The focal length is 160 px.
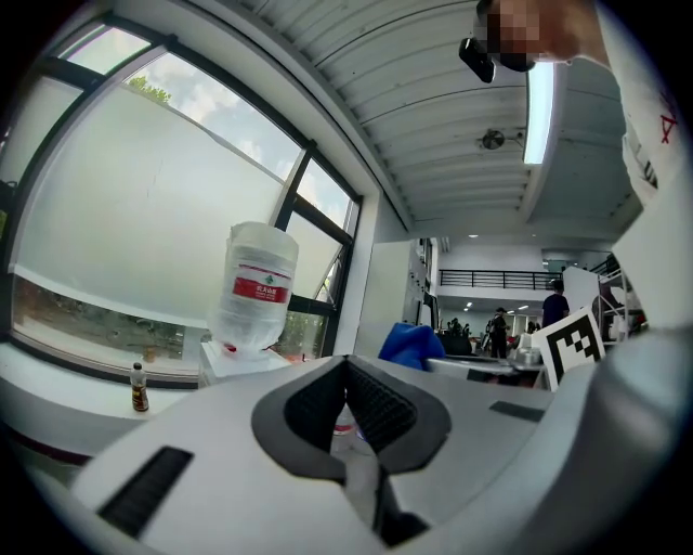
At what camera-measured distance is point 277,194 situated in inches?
47.10

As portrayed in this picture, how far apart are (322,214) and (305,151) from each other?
2.055ft

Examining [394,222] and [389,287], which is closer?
[389,287]

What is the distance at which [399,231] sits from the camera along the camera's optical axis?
246.7cm

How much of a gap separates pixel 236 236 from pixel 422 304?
2.002m

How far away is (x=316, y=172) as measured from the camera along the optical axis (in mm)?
1533

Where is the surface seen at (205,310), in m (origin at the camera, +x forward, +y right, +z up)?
(0.818, -0.871, -0.216)

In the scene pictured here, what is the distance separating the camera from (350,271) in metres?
1.794

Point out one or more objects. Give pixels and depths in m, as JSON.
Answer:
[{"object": "cloth", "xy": [412, 345], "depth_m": 0.174}, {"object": "bottle", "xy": [257, 287], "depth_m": 0.477}]

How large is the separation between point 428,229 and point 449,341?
2.075 m

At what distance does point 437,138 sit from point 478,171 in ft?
2.247

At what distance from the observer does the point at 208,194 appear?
791 mm

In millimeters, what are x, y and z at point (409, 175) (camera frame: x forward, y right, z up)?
(1855, 836, 1316)

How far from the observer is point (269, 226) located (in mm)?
505

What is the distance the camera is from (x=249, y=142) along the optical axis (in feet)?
3.084

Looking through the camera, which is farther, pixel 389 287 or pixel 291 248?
pixel 389 287

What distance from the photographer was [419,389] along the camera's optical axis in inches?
2.45
